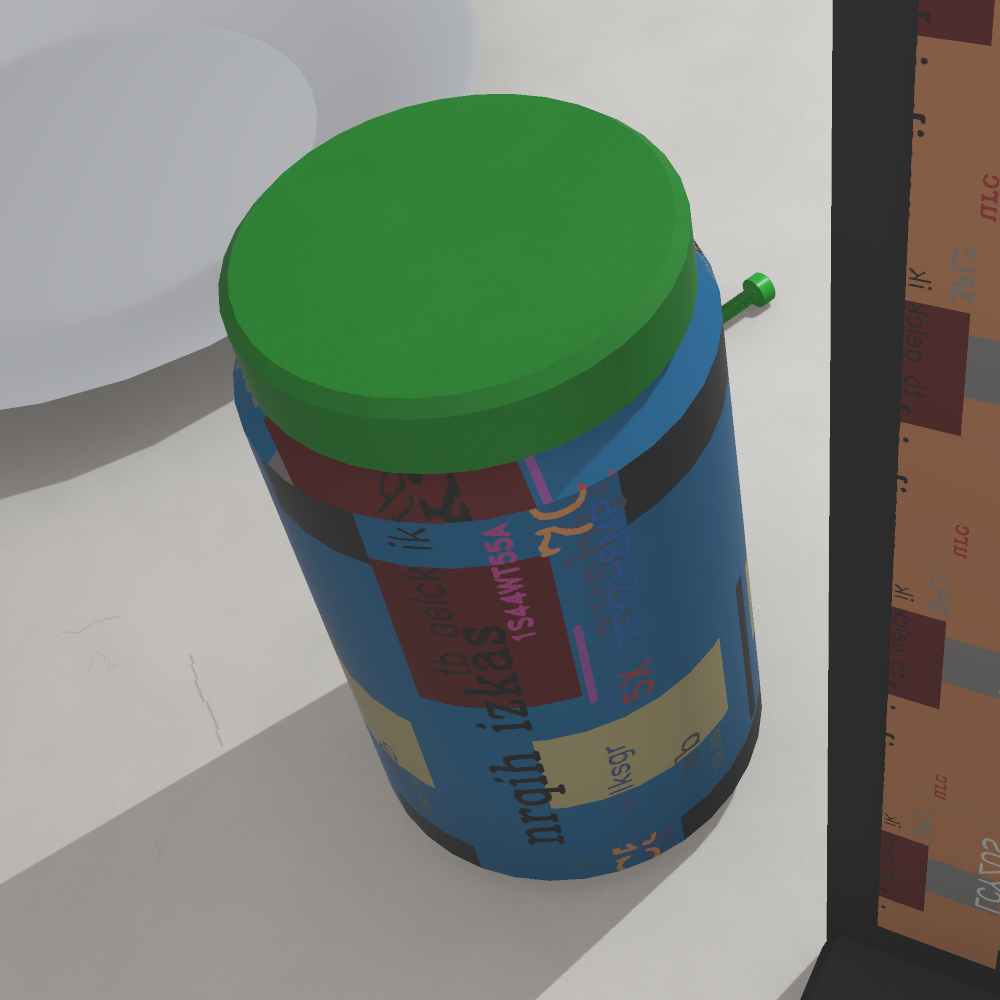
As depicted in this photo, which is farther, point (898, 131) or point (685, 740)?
point (685, 740)

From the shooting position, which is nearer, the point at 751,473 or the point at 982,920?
the point at 982,920

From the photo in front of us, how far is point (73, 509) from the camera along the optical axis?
0.41 meters

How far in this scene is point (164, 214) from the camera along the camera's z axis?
47.2 cm

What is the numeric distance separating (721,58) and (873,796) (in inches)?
10.91

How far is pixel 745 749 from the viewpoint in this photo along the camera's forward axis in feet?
1.05

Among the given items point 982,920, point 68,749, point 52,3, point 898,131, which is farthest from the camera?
point 52,3

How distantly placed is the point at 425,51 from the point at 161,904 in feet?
0.83

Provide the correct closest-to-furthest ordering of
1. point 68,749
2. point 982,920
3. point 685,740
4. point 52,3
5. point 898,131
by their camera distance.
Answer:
1. point 898,131
2. point 982,920
3. point 685,740
4. point 68,749
5. point 52,3

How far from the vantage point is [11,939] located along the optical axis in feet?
1.10

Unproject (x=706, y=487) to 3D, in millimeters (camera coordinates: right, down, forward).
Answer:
(31, -2, 262)

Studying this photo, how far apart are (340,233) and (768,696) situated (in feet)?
0.46

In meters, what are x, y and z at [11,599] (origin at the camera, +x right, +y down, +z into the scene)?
(-0.112, 0.023, 0.394)

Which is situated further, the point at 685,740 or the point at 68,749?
the point at 68,749

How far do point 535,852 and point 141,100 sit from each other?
0.964 feet

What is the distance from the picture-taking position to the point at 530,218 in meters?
0.25

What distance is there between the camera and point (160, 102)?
0.51 m

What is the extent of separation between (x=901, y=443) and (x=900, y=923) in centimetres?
10.6

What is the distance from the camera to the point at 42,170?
49.5cm

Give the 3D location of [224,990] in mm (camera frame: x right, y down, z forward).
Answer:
(-51, 91, 320)

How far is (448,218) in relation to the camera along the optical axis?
0.25 meters

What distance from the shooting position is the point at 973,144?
17.6cm
